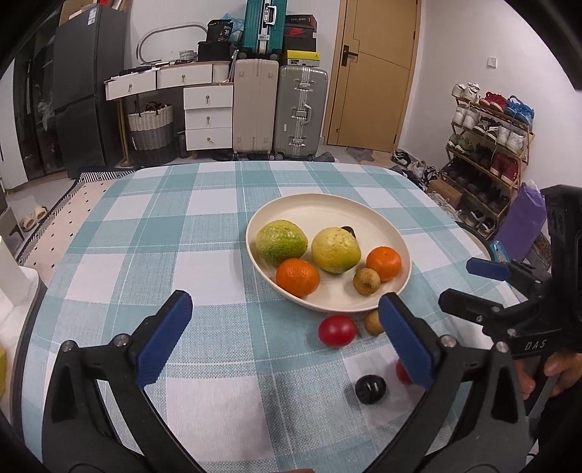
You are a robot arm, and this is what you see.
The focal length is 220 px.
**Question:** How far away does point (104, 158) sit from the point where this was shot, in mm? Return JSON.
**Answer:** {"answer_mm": 1427}

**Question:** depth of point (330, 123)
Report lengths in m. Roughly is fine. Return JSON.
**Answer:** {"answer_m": 2.40}

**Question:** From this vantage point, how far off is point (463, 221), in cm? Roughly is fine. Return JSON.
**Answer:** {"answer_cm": 140}

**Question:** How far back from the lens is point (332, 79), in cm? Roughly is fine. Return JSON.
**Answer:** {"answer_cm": 203}

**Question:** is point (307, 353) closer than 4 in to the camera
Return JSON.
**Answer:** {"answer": false}

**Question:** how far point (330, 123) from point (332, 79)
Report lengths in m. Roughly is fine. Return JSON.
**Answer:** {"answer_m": 0.55}

